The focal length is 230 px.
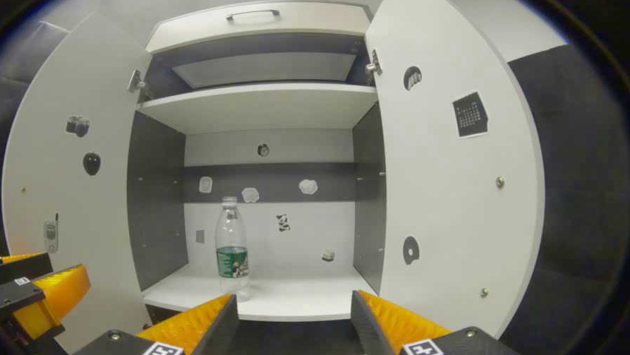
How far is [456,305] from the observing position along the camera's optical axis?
15.4 cm

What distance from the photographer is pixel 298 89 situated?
1.269ft

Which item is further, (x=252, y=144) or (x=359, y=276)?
(x=252, y=144)

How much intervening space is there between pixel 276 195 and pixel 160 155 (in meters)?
0.32

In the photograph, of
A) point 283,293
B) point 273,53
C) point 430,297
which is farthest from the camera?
point 273,53

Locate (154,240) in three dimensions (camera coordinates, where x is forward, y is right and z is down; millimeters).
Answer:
(381, -349, 146)

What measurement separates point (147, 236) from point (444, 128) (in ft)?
1.78

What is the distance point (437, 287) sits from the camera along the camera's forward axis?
19.4 centimetres

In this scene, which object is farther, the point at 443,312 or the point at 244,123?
the point at 244,123

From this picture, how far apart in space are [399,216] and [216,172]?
48.5 cm

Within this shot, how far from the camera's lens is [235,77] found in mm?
571

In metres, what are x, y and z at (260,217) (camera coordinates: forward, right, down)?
(0.574, -0.143, 0.119)

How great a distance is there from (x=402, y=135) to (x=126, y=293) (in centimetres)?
53.8

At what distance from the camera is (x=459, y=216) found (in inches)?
7.18

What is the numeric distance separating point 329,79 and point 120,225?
0.69m

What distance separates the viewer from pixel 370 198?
49.2cm

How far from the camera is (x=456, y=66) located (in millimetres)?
164

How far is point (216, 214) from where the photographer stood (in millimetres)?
562

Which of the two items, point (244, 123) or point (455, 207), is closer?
point (455, 207)

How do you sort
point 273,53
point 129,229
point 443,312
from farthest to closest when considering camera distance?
point 273,53, point 129,229, point 443,312

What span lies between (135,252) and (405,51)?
0.59 metres

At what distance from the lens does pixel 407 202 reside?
29.2 cm

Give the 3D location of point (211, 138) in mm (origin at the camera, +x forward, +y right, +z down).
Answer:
(597, -295, -135)
